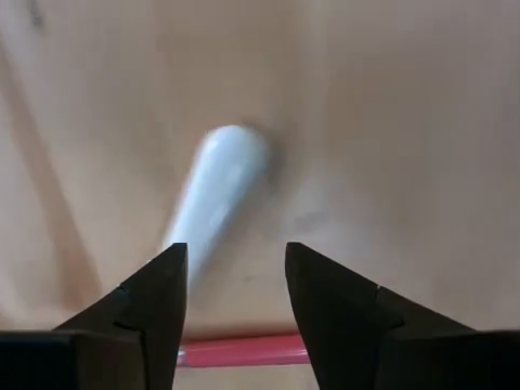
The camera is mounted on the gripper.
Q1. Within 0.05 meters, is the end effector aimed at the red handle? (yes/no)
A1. no

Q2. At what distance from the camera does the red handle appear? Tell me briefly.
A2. Relative to the camera, the red handle sits at a depth of 0.158 meters.

